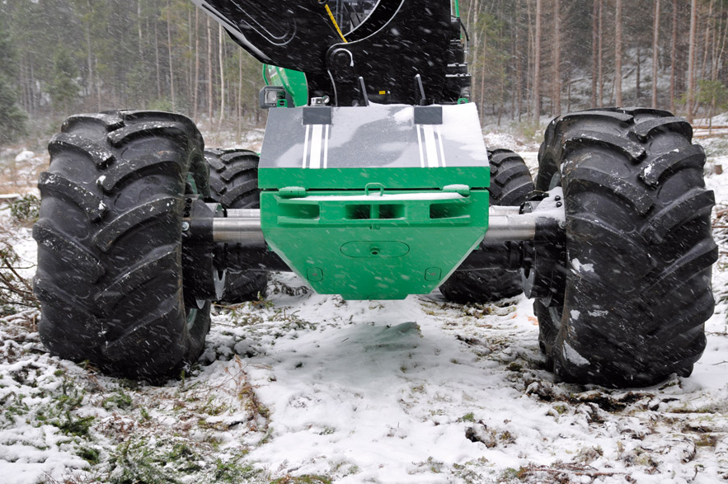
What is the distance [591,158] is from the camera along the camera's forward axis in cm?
339

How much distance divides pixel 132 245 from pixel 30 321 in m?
1.40

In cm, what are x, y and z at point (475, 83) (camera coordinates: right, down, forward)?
(714, -1015, 3892)

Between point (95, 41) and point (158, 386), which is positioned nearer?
point (158, 386)

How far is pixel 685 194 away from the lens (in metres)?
3.22

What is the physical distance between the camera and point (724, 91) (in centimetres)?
1904

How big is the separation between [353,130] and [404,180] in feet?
1.59

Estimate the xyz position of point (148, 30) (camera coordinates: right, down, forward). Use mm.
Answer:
(-17117, -16796, 48445)

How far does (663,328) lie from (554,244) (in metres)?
0.74

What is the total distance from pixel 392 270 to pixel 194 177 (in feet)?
5.34

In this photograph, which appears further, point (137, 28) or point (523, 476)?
point (137, 28)

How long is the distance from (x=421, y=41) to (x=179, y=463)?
309 cm

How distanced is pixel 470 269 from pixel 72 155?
2.45 meters

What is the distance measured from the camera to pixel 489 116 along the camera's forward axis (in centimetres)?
4908

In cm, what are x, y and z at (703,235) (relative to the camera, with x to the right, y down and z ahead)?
(183, -4, 326)

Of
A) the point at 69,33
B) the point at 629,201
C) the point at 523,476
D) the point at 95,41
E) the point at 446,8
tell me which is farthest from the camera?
the point at 69,33

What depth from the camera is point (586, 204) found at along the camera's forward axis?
3.31 meters

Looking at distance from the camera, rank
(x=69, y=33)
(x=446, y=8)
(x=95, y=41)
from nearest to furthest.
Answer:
(x=446, y=8) < (x=95, y=41) < (x=69, y=33)

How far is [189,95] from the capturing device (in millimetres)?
47289

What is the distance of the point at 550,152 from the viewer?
13.5ft

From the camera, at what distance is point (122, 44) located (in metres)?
47.0

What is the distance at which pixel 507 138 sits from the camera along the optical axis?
29.7 m

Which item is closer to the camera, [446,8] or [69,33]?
[446,8]
